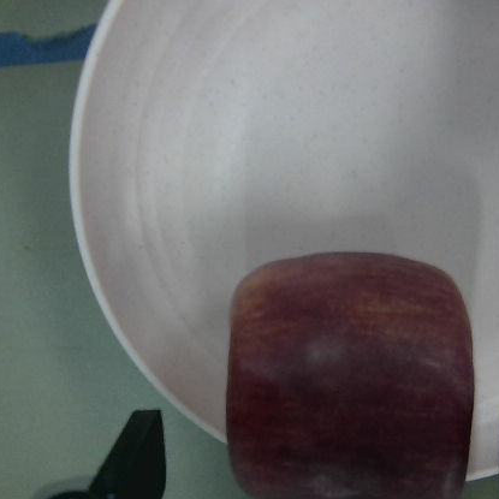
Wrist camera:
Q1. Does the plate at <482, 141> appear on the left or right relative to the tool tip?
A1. right

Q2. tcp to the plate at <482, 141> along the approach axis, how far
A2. 36 mm

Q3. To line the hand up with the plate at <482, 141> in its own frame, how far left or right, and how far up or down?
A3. 48 mm right and 79 mm up

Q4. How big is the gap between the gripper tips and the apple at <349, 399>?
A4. 33 mm

